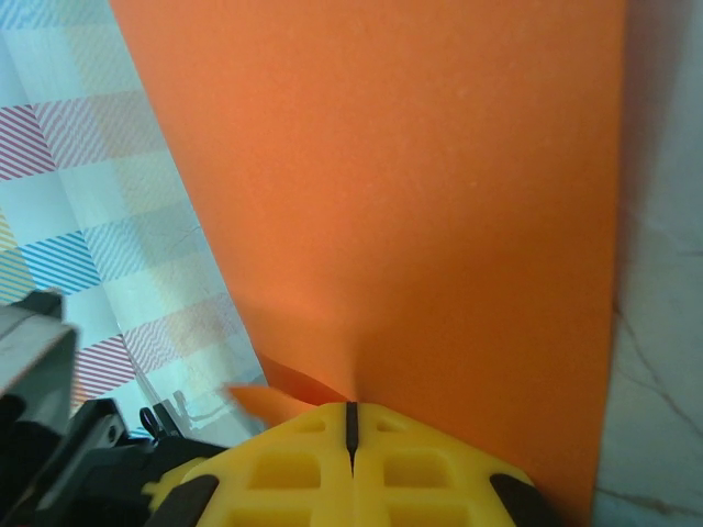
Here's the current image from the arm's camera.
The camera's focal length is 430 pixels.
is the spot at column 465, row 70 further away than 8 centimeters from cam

nope

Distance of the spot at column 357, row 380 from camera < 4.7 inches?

yep

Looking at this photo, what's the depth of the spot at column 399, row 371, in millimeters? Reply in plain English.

Looking through the camera, the spot at column 399, row 371 is about 76 millimeters away.

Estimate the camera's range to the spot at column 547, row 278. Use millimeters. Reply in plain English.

Relative to the camera, the spot at column 547, row 278 sits at a depth of 48 millimeters.

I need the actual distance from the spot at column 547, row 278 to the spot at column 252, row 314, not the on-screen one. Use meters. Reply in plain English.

The spot at column 252, row 314 lies at a distance from the spot at column 547, row 278 of about 0.084 meters.

